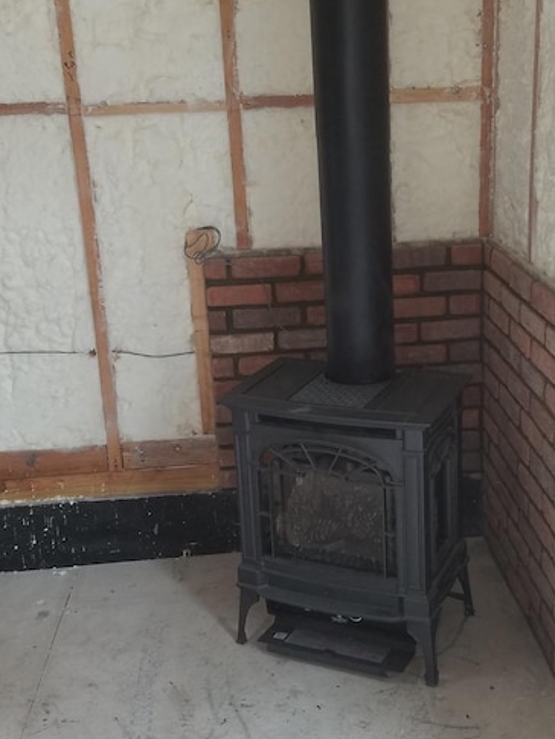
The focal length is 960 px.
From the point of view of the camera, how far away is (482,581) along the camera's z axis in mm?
3354

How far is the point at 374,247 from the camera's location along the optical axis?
2814mm

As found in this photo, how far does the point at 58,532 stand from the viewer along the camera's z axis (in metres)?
3.64

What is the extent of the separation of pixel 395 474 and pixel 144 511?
1279 mm

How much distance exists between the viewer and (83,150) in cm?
329

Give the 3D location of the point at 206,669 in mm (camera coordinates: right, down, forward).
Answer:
(-213, 912, 2965)

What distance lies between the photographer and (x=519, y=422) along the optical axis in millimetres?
3029

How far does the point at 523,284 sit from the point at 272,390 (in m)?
0.82

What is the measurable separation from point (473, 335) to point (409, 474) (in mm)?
972

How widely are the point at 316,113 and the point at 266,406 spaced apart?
2.84ft

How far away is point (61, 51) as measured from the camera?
320cm

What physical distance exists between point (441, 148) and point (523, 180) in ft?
1.47

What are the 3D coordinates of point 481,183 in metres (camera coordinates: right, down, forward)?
(0.71, -0.65, 3.33)

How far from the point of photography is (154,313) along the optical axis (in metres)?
3.46

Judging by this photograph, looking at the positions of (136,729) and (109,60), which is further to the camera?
(109,60)

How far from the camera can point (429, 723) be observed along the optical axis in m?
2.64

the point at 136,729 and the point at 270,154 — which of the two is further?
the point at 270,154

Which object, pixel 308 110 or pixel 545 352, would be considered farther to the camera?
pixel 308 110

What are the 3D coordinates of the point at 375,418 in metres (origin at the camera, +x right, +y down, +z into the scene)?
(0.27, 0.13, 2.64)

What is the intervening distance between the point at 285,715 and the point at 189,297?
1455 mm

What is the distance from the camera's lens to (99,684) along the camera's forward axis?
2.94 m
